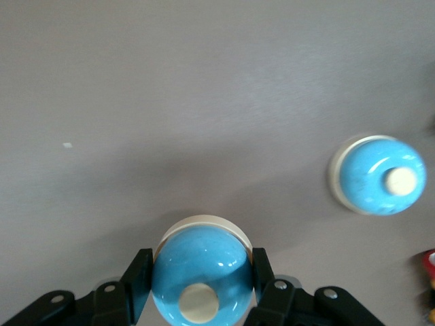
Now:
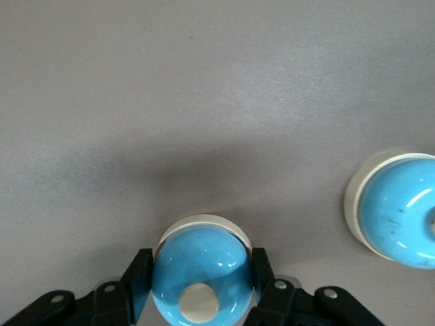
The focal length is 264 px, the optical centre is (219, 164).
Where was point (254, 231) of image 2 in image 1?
[262, 196]
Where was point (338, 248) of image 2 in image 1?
[324, 208]
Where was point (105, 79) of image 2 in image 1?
[151, 85]
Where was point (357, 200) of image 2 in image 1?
[337, 170]
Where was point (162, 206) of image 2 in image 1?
[193, 179]
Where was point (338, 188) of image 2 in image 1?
[324, 163]
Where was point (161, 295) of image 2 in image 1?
moved
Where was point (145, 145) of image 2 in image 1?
[181, 133]
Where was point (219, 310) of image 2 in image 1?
moved
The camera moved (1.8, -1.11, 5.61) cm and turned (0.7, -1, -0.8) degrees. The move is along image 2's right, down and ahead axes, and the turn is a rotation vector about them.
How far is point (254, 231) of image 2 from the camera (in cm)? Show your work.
Match in image 1: (262, 196)
Lens distortion: small
Corrected for the turn = (262, 196) rotated by (-0.7, 1, 0.8) degrees = (266, 200)
Shift in y = 200 - 231 = -31 px
Pixels from centre = 200 - 164 = 36 px
Depth = (focal length * move down - pixels from centre * move ahead) / shift = (264 * (-1.11) - 36 * 5.61) / (-31) = (-293.04 - 201.96) / (-31) = -495 / (-31) = 16.0 cm
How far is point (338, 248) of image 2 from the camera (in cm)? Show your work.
Match in image 1: (324, 208)
Lens distortion: small
Corrected for the turn = (324, 208) rotated by (-0.7, 1, 0.8) degrees = (329, 213)
Shift in y = 213 - 248 = -35 px
Pixels from centre = 213 - 164 = 49 px
Depth = (focal length * move down - pixels from centre * move ahead) / shift = (264 * (-1.11) - 49 * 5.61) / (-35) = (-293.04 - 274.89) / (-35) = -567.93 / (-35) = 16.2 cm
